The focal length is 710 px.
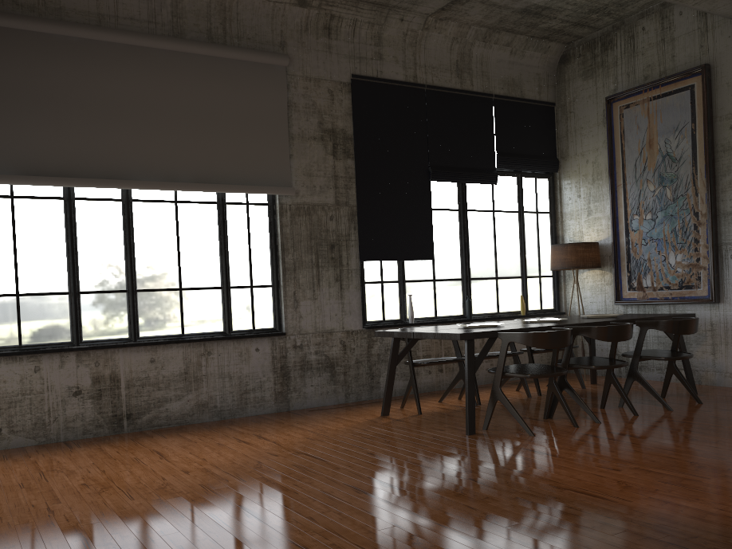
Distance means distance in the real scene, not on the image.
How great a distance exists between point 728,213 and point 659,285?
1353 mm

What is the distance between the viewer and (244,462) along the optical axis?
613 cm

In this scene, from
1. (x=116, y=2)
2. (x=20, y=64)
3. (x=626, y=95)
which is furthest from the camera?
(x=626, y=95)

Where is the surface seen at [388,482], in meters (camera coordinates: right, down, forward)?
(0.17, 1.56, 5.22)

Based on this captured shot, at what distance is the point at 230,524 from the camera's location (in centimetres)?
440

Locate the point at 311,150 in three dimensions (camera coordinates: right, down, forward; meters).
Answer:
(-0.71, -1.60, 9.29)

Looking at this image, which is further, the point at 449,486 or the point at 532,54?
the point at 532,54

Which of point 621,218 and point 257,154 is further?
point 621,218

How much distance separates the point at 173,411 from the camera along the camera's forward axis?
26.9ft

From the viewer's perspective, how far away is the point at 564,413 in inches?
306

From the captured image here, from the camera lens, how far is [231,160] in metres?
8.69

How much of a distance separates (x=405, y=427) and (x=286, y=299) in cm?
251

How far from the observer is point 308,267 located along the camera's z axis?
9.17 meters

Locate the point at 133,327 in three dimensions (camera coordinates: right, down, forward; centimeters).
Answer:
(-265, 61, 809)

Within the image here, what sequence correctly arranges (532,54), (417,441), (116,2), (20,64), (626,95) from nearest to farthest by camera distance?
(417,441) < (20,64) < (116,2) < (626,95) < (532,54)

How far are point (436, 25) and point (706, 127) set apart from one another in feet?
12.8

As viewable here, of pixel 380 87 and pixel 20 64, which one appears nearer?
pixel 20 64

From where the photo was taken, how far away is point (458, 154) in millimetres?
10537

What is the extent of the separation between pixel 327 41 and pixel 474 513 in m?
6.97

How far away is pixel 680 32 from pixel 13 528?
963 cm

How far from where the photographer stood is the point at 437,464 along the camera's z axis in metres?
5.68

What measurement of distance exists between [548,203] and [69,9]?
7.38 m

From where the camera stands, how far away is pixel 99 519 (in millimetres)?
4668
